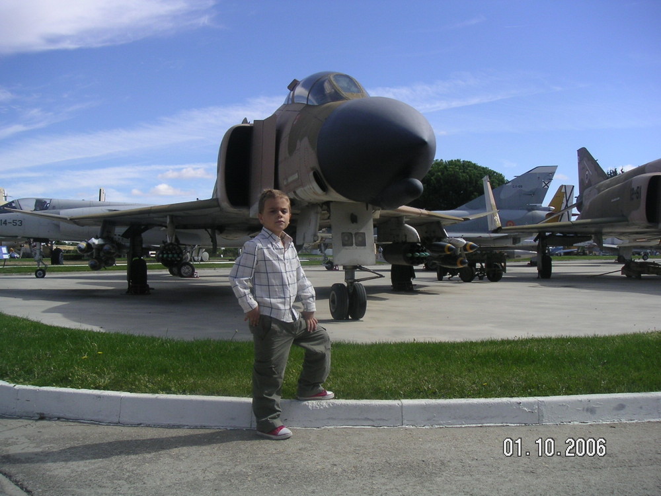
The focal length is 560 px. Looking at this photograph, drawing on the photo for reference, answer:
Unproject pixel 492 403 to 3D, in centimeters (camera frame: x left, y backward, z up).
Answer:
(-109, -378, -104)

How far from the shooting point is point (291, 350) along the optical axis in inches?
210

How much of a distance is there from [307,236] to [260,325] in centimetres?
455

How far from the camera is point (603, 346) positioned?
211 inches

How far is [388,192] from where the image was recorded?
6504 millimetres

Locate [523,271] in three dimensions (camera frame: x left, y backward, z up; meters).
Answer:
(-9.25, -27.08, -1.13)

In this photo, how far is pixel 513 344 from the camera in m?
5.63

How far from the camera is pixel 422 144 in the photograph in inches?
240

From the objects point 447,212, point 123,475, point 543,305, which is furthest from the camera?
point 447,212

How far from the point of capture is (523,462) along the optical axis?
3.07m

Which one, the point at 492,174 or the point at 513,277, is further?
the point at 492,174

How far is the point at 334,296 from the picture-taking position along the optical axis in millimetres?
8320

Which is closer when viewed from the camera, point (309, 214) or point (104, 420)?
point (104, 420)

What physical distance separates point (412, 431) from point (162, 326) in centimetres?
512

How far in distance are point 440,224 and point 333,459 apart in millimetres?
10959

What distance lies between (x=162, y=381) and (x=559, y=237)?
17984 mm

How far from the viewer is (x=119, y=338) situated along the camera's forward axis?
599 cm

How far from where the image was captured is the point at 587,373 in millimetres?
4426

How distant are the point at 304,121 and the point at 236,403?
467 centimetres

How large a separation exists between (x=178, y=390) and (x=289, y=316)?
45.0 inches

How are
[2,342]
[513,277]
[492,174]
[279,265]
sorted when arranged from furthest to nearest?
[492,174]
[513,277]
[2,342]
[279,265]

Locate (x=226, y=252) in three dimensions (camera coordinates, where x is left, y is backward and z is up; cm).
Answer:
(1117, -6053, -53)

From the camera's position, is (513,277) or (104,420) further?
(513,277)
